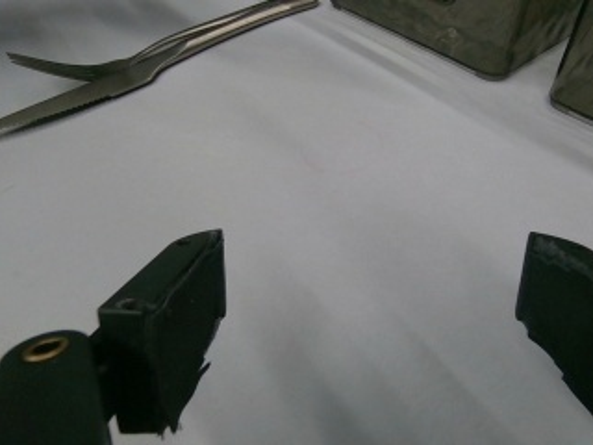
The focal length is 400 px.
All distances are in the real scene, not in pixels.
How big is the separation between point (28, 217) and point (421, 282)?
17.5 cm

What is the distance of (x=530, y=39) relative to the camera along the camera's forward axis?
203 mm

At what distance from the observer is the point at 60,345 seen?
64mm

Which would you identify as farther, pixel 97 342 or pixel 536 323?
pixel 536 323

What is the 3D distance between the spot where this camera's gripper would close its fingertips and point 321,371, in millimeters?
44

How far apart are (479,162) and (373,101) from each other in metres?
0.067

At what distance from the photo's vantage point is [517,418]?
0.107 m

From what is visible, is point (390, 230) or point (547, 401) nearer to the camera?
point (547, 401)

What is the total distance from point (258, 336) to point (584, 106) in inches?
7.10

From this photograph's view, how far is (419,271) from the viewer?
5.59 inches

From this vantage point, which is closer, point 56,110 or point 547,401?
point 547,401

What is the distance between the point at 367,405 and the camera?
117 millimetres

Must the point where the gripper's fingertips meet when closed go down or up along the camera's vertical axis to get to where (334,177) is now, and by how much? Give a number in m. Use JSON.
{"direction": "up", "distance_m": 0.027}

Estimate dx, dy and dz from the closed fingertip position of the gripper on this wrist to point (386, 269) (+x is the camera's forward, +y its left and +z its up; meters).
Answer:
(0.034, -0.014, -0.011)

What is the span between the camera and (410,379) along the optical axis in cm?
11.9

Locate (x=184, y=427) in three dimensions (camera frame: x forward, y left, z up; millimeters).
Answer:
(122, 33, -61)

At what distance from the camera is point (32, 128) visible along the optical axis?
0.239m

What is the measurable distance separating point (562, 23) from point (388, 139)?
0.426 feet

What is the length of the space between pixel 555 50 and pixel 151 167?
0.231 metres

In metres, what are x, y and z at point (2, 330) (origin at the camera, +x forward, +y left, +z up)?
(0.155, 0.106, -0.039)

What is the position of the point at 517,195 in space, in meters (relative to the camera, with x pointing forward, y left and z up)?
(0.156, -0.090, 0.011)

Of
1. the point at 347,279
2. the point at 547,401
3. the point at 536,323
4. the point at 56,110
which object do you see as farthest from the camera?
the point at 56,110

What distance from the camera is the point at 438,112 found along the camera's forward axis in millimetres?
197

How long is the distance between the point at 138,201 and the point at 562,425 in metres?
0.180

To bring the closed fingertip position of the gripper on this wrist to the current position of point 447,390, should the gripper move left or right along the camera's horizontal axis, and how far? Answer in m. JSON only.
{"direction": "right", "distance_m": 0.026}

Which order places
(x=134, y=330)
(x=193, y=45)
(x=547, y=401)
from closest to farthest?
1. (x=134, y=330)
2. (x=547, y=401)
3. (x=193, y=45)

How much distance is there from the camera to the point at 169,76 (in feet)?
0.840
